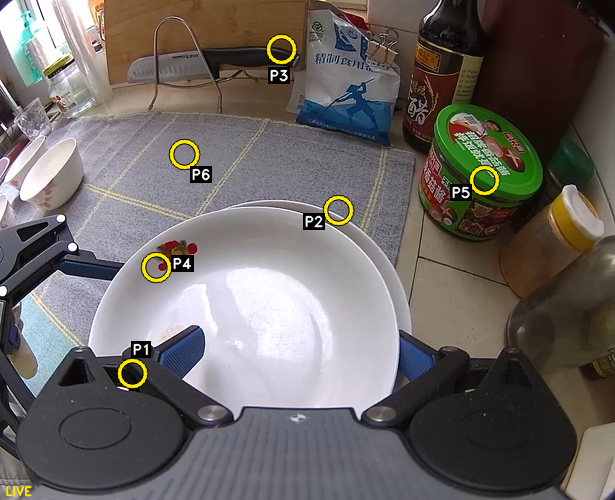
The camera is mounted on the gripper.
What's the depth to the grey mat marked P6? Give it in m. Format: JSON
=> {"estimate_m": 0.30}
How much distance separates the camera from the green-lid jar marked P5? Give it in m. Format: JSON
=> {"estimate_m": 0.16}
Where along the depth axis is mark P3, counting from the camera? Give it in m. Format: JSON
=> {"estimate_m": 0.26}
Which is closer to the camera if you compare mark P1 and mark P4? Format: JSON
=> {"estimate": "mark P1"}
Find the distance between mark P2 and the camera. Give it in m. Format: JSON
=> {"estimate_m": 0.25}
